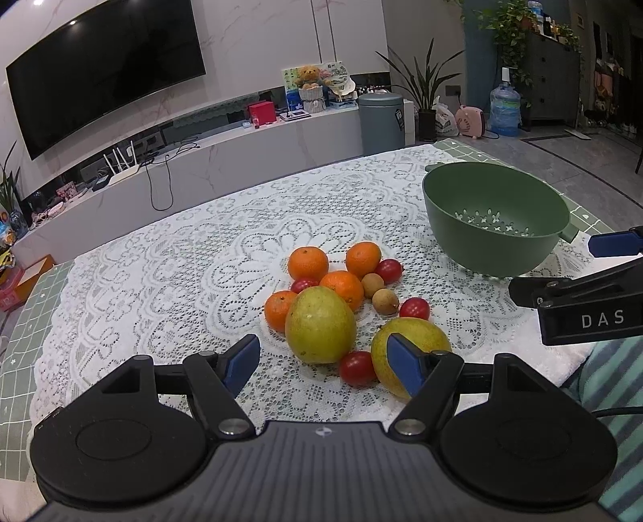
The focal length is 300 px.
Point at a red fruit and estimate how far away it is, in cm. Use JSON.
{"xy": [389, 269], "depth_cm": 32.7}
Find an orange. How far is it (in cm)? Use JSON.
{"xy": [342, 281], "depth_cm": 29.4}
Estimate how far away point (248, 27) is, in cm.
126.7
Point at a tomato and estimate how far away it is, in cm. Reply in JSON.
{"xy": [356, 367], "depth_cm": 23.8}
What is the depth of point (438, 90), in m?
1.923
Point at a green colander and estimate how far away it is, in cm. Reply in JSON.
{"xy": [496, 220], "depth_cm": 39.9}
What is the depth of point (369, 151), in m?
1.615
